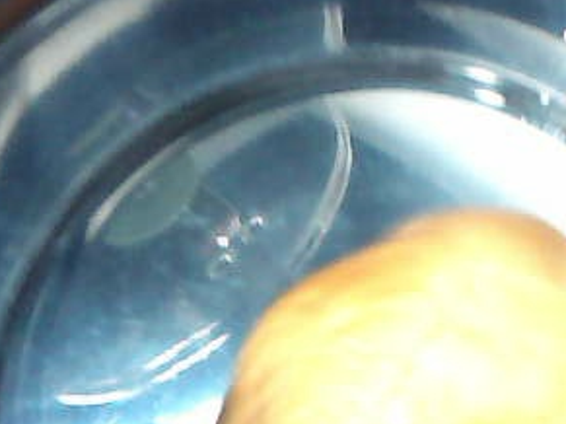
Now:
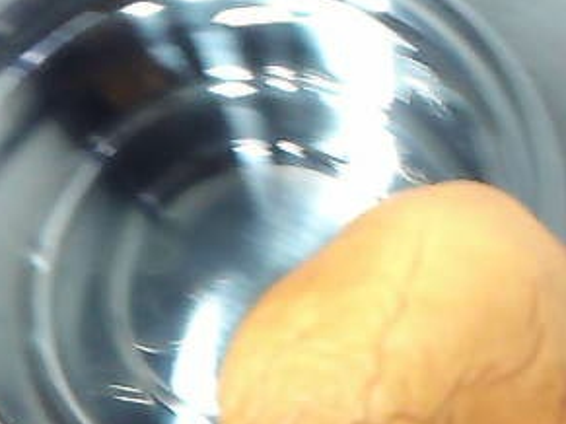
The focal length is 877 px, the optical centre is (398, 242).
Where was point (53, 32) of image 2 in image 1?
out of view
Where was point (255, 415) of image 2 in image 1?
moved
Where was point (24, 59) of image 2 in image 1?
out of view
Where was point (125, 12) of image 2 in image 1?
out of view
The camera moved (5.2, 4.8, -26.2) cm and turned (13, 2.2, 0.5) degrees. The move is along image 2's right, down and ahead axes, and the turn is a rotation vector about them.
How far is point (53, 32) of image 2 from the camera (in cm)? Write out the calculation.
In image 1: out of view, so can't triangulate
Estimated depth ≈ 34.0 cm
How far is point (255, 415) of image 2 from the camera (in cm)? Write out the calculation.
In image 1: it moved, so can't triangulate
Estimated depth ≈ 9.1 cm
